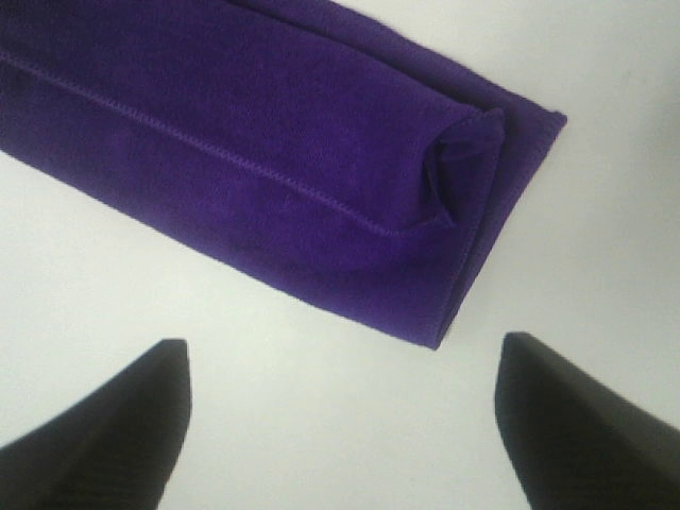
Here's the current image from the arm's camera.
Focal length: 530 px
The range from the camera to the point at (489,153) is 20.8cm.
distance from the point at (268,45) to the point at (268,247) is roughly 8.5cm
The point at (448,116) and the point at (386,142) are 2.6cm apart.
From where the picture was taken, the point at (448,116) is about 20.3cm away.
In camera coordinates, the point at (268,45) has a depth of 22.0cm.
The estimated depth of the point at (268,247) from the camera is 23.3cm.
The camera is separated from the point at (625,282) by 21.5cm.
